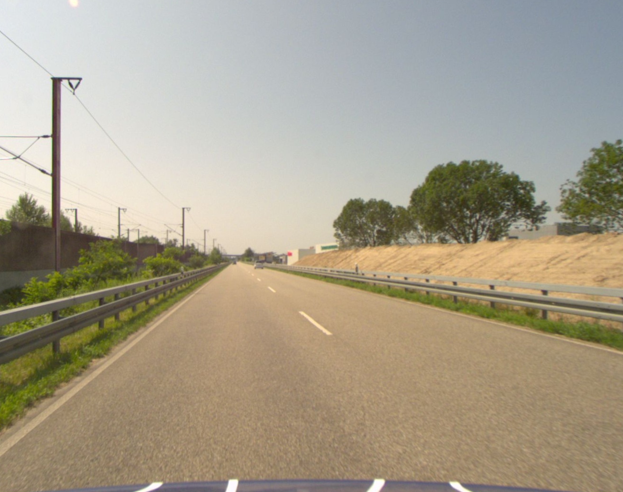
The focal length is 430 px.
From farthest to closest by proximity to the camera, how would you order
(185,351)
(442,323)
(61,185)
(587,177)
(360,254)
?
(360,254) → (587,177) → (61,185) → (442,323) → (185,351)

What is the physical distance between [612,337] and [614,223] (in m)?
26.5

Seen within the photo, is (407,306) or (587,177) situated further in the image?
(587,177)

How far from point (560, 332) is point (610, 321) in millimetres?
2200

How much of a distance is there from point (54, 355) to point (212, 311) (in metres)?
7.08

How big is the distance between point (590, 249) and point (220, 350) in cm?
1404

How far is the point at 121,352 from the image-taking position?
24.8 feet

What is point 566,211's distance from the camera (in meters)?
35.6

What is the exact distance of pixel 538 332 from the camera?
991 centimetres

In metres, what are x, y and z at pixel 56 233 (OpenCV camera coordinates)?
(-14.06, -0.67, 21.43)

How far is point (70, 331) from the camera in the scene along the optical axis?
21.7ft

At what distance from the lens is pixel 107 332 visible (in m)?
9.44

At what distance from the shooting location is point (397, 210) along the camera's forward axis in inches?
2455

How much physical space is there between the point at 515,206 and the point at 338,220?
2649 cm

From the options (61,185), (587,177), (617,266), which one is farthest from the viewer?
(587,177)

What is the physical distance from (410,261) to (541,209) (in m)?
22.2

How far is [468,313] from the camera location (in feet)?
40.9

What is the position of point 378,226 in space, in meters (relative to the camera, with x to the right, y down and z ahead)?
(9.47, -2.93, 71.57)

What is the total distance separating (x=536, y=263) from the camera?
1760cm

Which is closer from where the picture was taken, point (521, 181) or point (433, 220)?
point (521, 181)

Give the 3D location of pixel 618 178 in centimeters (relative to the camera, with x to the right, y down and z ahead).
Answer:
(1875, -414, 3169)

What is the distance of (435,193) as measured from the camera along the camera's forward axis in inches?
1690
